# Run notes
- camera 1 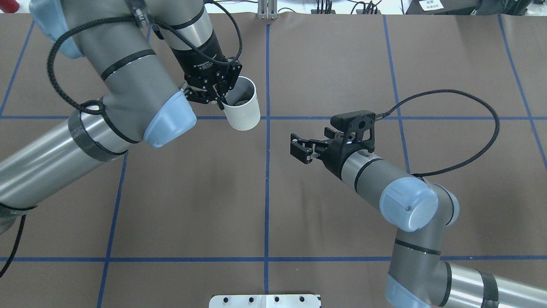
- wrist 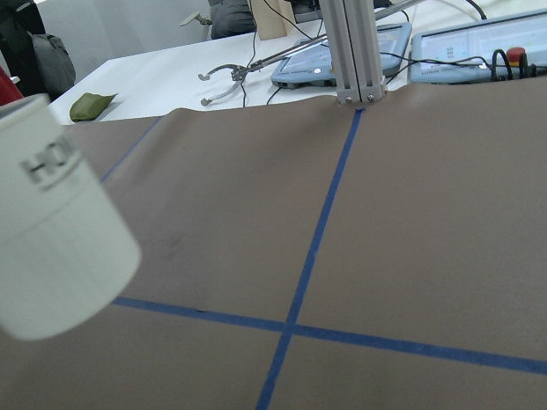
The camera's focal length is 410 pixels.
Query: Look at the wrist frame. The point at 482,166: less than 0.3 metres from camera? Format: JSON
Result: {"value": false}
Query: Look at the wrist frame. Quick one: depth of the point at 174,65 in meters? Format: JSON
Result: {"value_m": 1.333}
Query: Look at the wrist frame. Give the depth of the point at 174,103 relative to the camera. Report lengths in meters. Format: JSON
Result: {"value_m": 1.089}
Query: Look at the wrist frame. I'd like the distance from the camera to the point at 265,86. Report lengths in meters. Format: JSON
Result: {"value_m": 0.999}
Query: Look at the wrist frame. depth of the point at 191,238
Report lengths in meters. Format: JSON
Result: {"value_m": 0.489}
